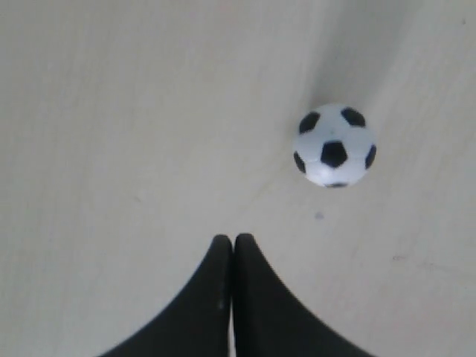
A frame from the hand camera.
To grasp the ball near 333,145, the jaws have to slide right.
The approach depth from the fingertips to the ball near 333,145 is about 0.032 meters.
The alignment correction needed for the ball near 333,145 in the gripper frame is 0.038 meters right and 0.029 meters up.
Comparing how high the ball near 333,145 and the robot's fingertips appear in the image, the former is higher.
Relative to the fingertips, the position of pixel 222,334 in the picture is lower.
